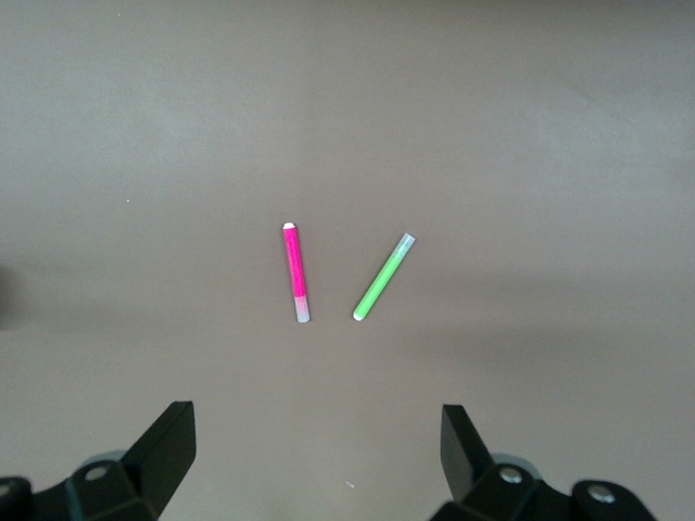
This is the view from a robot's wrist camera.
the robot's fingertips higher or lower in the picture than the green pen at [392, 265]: lower
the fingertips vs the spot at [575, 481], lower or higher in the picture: higher
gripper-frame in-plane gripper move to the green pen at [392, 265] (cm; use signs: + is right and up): [+7, +1]
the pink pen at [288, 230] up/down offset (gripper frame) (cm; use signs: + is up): +6
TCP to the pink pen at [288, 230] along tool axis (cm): 39
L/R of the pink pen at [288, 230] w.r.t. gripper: left
